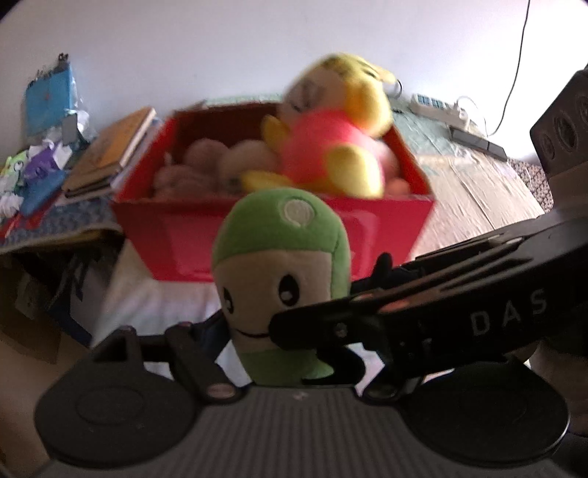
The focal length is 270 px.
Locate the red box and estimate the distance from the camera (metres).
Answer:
(386,224), 0.231 metres

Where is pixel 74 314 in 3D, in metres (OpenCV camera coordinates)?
(-0.743, 0.226, 0.636)

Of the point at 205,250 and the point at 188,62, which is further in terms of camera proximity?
the point at 188,62

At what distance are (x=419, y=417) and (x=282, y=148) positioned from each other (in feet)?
0.82

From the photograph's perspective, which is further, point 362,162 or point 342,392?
point 362,162

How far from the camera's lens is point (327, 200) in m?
0.21

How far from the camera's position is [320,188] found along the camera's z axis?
215 mm

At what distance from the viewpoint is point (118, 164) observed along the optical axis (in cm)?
41.0

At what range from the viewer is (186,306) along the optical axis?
279mm

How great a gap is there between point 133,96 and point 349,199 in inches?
29.98

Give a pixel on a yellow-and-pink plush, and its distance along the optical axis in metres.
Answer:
(331, 147), 0.204 metres

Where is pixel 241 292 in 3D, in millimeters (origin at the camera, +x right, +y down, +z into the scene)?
(-28, 21, 122)

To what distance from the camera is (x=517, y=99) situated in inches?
24.63

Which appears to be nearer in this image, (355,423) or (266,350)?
(355,423)

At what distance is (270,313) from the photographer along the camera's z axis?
118mm

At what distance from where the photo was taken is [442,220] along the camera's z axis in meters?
0.37

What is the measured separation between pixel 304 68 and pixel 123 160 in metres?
0.49

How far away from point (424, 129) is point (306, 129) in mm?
468

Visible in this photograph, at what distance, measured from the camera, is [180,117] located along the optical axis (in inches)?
12.53
